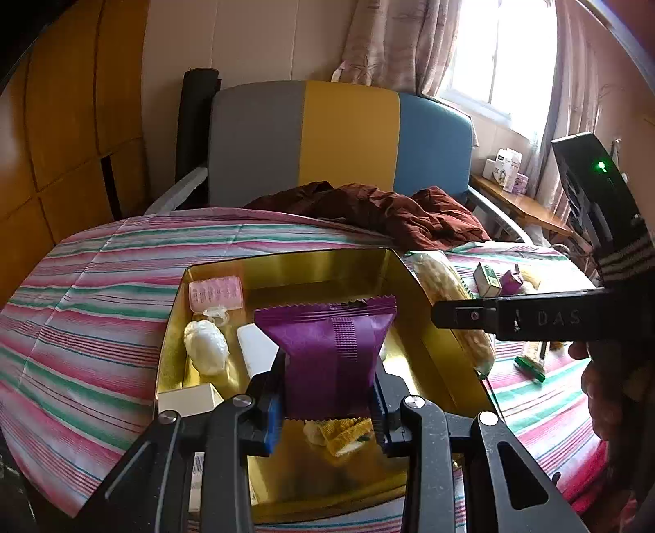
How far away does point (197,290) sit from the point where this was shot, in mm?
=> 275 mm
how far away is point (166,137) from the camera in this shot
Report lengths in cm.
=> 92.8 cm
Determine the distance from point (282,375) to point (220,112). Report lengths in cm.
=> 104.1 cm
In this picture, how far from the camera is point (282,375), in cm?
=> 9.7 cm
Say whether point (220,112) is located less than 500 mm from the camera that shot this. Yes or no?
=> no
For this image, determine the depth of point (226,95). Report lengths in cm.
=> 71.6 cm
